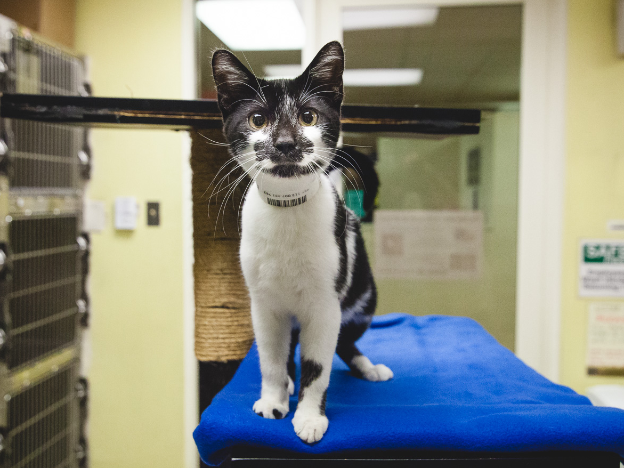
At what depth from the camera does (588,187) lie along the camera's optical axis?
186 cm

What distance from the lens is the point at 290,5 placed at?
75.6 inches

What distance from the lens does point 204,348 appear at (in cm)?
83

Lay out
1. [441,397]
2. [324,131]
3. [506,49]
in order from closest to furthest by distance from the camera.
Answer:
[324,131] → [441,397] → [506,49]

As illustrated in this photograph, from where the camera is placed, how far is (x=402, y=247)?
1974mm

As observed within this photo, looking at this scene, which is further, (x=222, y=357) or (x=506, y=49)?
(x=506, y=49)

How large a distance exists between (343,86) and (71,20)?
1.77m

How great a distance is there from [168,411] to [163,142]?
109 centimetres

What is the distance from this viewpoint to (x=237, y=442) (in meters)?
0.60

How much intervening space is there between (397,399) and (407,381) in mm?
82

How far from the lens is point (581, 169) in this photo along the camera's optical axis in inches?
73.3

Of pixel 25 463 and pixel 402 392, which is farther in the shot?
pixel 25 463

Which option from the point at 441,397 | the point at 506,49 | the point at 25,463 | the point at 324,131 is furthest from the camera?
the point at 506,49

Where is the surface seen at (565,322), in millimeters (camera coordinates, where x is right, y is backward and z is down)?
(940, -1904, 328)

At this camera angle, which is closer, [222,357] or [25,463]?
[222,357]

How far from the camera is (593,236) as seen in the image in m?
1.88

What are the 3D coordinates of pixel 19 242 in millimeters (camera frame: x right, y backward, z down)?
(-932, -1531, 28)

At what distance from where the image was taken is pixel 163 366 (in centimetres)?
199

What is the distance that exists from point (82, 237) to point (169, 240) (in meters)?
0.33

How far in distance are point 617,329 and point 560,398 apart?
4.59ft

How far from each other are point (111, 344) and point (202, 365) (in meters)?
1.33

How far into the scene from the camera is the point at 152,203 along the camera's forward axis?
6.40 ft

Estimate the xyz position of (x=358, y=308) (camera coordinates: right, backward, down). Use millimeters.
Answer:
(72, -774, 116)
